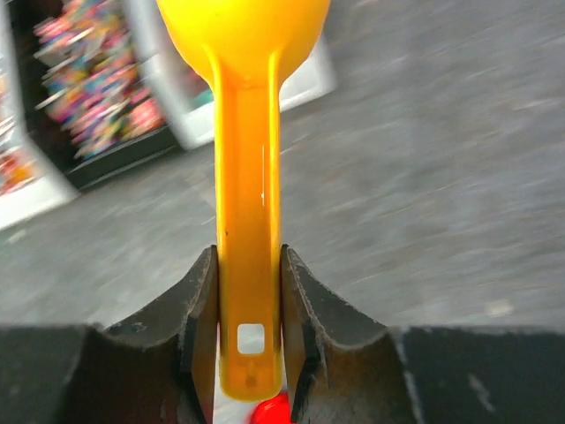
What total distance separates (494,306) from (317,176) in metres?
0.158

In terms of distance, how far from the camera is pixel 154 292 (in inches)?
13.02

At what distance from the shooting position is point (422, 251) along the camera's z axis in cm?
29.0

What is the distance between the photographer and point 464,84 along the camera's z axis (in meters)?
0.302

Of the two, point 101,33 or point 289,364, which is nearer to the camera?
point 289,364

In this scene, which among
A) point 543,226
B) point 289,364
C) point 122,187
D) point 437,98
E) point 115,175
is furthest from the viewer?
point 122,187

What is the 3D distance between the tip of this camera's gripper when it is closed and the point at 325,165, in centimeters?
18.2

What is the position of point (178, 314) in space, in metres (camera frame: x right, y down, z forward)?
(-0.023, 0.023, 0.083)

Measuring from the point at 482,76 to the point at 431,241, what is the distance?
13.3 centimetres

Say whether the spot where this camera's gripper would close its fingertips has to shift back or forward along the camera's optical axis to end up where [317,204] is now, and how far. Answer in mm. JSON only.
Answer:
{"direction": "forward", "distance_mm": 163}

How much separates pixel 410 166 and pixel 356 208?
0.171 feet

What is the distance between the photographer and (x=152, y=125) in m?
0.317

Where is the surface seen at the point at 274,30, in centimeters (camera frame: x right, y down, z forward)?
(-0.3, -5.9, 12.3)

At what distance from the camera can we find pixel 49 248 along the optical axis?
0.362 meters

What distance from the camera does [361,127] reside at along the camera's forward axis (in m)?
0.314

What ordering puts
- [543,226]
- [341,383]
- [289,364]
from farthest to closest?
[543,226]
[289,364]
[341,383]

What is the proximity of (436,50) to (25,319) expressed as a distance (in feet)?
1.459

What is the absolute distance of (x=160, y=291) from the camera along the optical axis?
330mm

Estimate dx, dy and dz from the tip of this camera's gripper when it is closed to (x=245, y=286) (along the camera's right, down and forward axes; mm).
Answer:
(0, 7, -23)

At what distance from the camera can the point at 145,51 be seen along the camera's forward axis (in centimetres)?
27.7

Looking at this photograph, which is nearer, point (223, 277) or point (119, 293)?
point (223, 277)

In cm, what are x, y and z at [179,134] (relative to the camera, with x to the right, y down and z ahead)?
(-8.4, -6.3, 30.5)

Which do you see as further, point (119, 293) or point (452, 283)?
point (119, 293)

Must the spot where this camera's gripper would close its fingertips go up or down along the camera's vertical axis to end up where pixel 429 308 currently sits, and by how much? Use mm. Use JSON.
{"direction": "down", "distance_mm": 53}

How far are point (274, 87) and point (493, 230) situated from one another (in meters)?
0.225

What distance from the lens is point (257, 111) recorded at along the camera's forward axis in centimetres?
12.7

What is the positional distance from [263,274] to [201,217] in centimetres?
21.6
